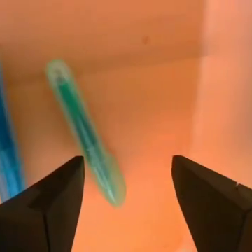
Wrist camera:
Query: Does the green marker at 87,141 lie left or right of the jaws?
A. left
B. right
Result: A
